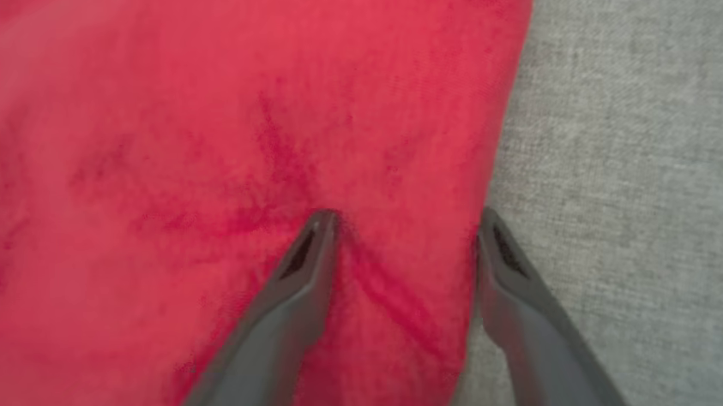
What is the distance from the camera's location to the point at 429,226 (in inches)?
3.76

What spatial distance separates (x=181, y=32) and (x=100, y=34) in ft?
0.071

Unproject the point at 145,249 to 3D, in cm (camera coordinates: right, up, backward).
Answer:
(-5.5, -1.2, -11.1)

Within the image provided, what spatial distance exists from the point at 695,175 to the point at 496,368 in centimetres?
5.9

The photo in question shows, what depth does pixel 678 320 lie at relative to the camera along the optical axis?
0.266 ft

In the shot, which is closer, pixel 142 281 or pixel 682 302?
pixel 682 302

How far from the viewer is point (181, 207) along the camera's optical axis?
109 mm

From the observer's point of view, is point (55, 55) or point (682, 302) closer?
point (682, 302)

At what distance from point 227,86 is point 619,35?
0.305 feet

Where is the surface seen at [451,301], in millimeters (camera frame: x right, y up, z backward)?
(20, -22, -93)

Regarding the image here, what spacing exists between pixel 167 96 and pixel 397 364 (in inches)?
3.34

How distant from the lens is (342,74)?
9.8 cm

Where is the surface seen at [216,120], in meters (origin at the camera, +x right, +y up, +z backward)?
(-0.035, 0.020, -0.105)

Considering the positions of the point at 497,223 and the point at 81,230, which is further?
the point at 81,230

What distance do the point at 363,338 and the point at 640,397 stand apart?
0.058 m

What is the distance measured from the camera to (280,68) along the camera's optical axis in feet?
0.329

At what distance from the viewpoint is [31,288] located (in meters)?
0.118

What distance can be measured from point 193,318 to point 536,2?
0.114m

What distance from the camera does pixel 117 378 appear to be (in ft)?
0.350

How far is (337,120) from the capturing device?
10.1 centimetres

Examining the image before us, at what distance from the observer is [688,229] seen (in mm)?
82
